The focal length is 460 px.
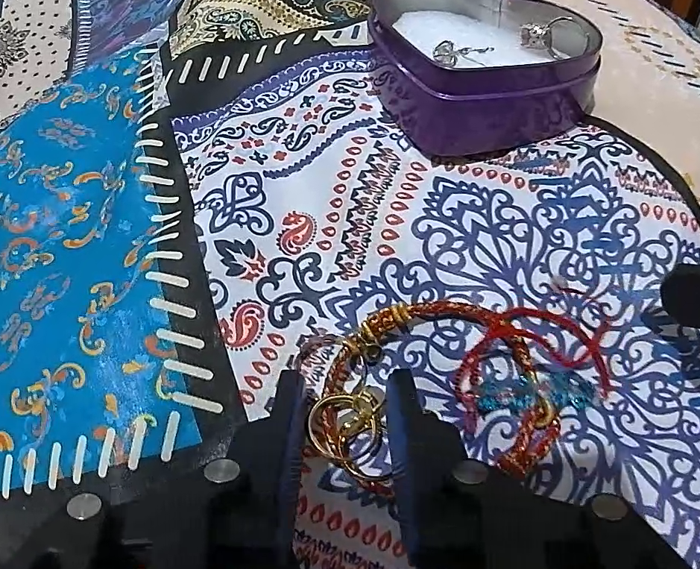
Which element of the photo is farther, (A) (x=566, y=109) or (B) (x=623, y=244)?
(A) (x=566, y=109)

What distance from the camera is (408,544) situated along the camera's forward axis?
2.81 inches

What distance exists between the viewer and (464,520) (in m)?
0.070

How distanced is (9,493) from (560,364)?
17.2 centimetres

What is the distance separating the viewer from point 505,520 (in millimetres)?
66

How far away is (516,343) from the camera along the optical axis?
0.397 feet

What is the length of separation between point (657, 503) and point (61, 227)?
238 mm

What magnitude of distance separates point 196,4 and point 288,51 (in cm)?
9.0

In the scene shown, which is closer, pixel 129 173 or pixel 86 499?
pixel 86 499

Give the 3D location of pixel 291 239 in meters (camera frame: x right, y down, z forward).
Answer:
(-0.020, -0.015, 0.156)

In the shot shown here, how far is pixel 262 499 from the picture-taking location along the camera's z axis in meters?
0.075

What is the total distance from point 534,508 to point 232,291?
0.108 metres

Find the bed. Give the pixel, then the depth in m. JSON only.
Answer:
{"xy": [35, 267], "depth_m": 0.153}

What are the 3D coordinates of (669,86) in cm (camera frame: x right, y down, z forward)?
(17.0, -10.3, 18.2)

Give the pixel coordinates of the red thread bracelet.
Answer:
(524, 352)

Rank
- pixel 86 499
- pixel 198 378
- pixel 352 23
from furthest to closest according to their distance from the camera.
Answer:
pixel 352 23, pixel 198 378, pixel 86 499

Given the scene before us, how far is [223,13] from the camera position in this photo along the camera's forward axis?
0.207 meters

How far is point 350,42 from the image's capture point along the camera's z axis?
20.3cm

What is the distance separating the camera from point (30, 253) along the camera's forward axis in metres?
0.165
